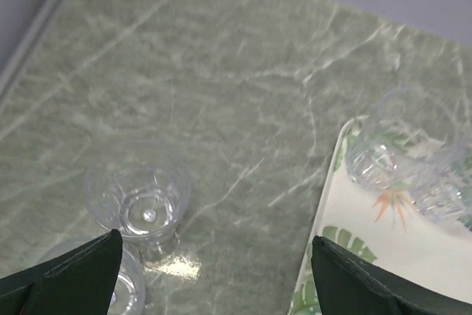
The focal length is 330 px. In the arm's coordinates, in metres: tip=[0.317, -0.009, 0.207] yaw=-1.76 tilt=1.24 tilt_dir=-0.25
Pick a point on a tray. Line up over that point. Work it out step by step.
Tray: pixel (453, 257)
Going straight down, the gripper lands at: (190, 286)
Offset right in the picture ≈ 0.294 m
Offset up in the picture ≈ 0.037 m
Picture right, in the arm's axes = (cos(yaw), sin(yaw)) = (cos(-1.76), sin(-1.76)) = (-0.188, -0.982)
Picture up, in the arm's axes = (-sin(yaw), cos(yaw)) = (0.982, -0.188)
Move = offset right × picture right + offset up × picture up = 0.294 × (-0.188, -0.982) + 0.037 × (0.982, -0.188) = (-0.019, -0.296) m
Goal = tip + move = (0.317, -0.009) + (-0.019, -0.296) = (0.298, -0.305) m
Length of the move = √((-0.019)² + (-0.296)²) = 0.297 m
Lined up before the move (within 0.02 m)? 0.297 ≥ 0.02, so no
